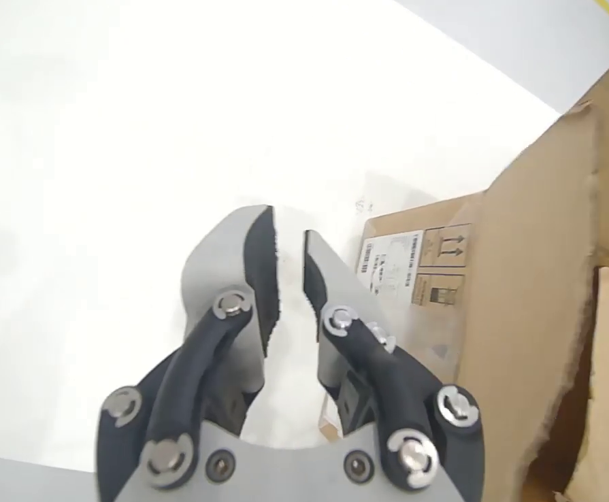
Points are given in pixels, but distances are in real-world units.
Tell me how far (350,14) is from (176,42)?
8.49 inches

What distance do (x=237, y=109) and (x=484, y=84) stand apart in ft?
1.206

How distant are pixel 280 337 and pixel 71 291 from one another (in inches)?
7.69

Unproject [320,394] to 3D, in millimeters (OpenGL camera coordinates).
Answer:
(17, -153, -351)

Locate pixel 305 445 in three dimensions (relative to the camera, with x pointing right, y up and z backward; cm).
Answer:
(0.1, -20.3, -34.2)

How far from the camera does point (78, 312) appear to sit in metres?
0.270

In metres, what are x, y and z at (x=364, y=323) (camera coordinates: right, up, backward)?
(0.017, -0.020, -0.094)

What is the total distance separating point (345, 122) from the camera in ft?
1.223

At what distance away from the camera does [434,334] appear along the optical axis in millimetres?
236

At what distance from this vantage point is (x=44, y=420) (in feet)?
0.843

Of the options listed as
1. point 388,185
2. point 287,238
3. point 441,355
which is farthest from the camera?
point 388,185

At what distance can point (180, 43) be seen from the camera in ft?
1.005

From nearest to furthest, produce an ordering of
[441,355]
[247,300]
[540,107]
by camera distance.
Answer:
1. [247,300]
2. [441,355]
3. [540,107]

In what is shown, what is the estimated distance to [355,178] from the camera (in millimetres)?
375

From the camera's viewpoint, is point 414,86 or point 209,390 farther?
point 414,86

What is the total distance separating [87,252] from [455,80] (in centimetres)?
49.2

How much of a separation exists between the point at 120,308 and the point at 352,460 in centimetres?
28.0

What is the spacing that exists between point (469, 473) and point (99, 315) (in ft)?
0.981

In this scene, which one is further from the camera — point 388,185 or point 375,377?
point 388,185

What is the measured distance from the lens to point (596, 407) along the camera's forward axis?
10.72 inches

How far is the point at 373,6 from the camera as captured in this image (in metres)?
0.393

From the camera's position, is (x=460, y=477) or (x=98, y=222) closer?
(x=460, y=477)

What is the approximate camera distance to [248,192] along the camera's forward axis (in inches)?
12.92
